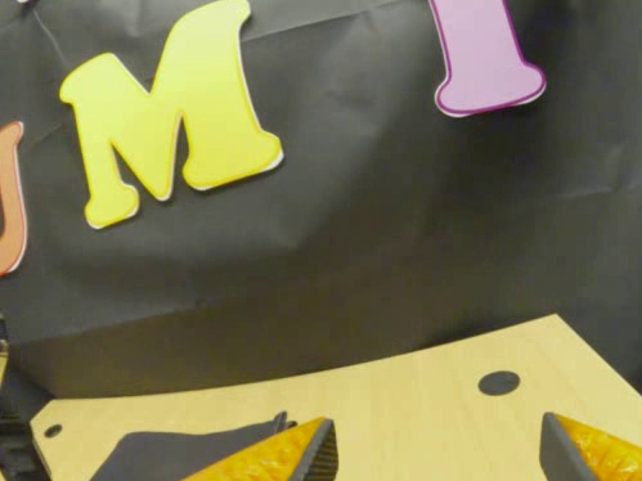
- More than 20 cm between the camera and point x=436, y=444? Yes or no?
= Yes.
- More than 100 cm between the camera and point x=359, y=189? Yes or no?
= No.
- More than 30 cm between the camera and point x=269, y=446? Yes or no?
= No.
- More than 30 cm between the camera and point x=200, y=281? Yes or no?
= Yes.
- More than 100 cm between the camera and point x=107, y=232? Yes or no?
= No.
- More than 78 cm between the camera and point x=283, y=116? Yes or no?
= No.
